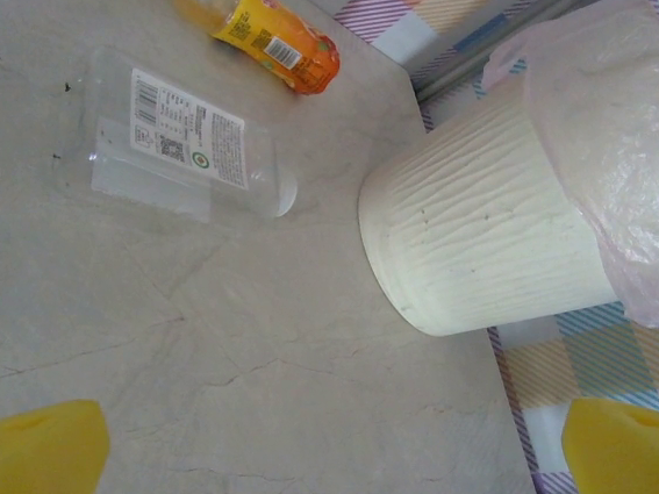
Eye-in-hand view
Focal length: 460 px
the spot at (382, 216) depth value = 470 mm
the spot at (151, 181) depth value = 277 mm
the spot at (492, 190) depth value = 388 mm
the spot at (587, 491) depth value = 85 mm
